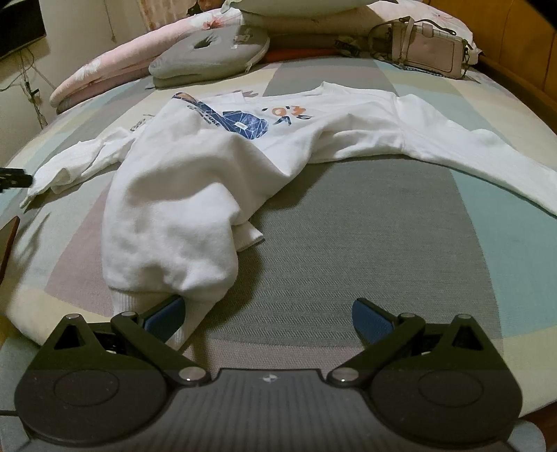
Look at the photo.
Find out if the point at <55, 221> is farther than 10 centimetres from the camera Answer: Yes.
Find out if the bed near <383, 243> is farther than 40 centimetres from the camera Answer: No.
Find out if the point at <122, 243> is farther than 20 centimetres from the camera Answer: No.
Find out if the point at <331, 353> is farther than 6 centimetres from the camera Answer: Yes.
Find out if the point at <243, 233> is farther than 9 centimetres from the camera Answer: Yes.
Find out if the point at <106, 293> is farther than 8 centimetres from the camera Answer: Yes.
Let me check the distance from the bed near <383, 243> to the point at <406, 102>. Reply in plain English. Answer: The real-world distance between the bed near <383, 243> and the point at <406, 102> is approximately 26.1 centimetres.
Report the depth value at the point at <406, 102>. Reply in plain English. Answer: The estimated depth of the point at <406, 102> from the camera is 30.2 centimetres.
